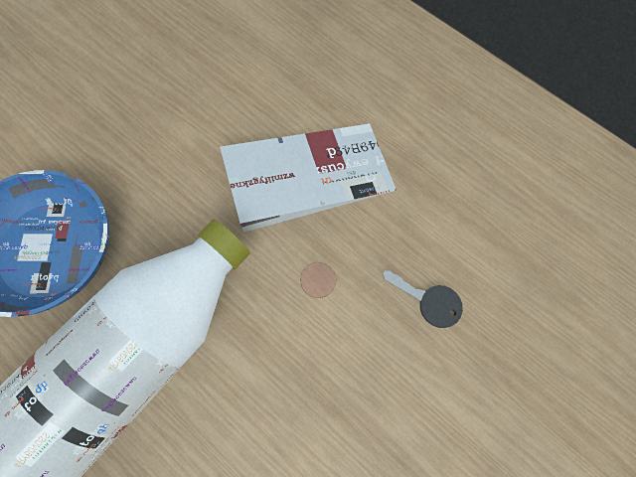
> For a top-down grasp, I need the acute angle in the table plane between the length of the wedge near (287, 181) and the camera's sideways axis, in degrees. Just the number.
17
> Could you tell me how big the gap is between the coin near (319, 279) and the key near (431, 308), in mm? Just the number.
31
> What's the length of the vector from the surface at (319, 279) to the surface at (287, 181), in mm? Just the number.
71
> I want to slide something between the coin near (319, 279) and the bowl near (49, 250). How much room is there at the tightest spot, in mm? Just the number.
119
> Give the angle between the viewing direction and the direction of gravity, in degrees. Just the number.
18
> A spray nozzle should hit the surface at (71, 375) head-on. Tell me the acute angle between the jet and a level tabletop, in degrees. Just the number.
86
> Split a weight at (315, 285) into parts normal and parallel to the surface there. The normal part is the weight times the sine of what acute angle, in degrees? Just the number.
90
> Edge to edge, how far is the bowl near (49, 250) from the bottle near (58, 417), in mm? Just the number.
16
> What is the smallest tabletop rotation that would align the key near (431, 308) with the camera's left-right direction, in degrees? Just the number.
16
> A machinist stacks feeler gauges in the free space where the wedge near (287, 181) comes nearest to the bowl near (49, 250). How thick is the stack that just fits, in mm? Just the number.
77
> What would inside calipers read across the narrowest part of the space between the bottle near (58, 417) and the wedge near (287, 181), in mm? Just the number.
12
